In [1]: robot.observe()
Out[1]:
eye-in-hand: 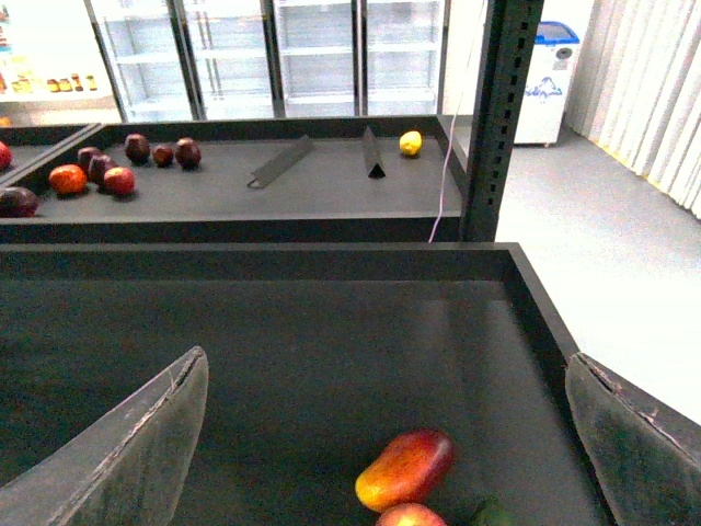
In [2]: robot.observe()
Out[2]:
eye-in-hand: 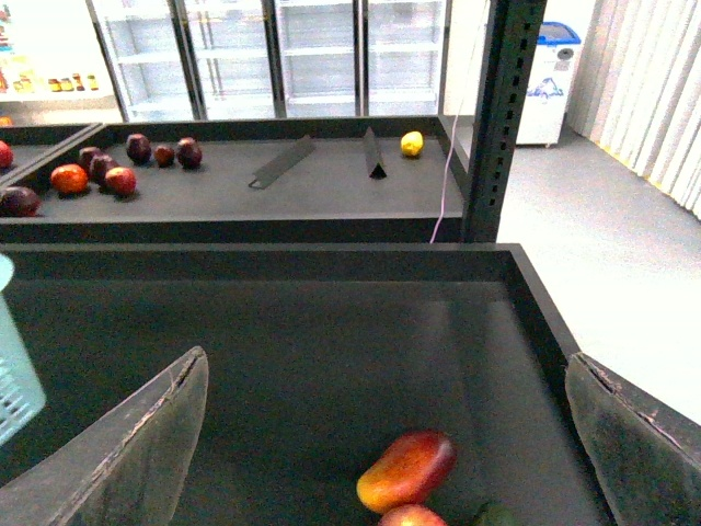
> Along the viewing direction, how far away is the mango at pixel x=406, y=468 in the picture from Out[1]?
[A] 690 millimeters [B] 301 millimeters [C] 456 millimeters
C
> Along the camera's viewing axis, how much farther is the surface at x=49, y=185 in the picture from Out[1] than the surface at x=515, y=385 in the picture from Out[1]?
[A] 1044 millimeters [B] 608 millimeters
B
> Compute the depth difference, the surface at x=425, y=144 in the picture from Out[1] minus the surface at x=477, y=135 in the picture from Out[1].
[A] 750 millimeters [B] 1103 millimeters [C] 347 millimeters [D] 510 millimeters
A
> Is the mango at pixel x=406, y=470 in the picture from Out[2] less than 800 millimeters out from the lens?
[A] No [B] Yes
B
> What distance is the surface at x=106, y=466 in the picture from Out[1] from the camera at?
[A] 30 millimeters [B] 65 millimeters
B
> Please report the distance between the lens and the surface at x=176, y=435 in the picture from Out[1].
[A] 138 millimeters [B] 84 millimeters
B
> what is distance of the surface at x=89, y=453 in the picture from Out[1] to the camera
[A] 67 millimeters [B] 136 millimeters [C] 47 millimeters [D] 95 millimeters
A
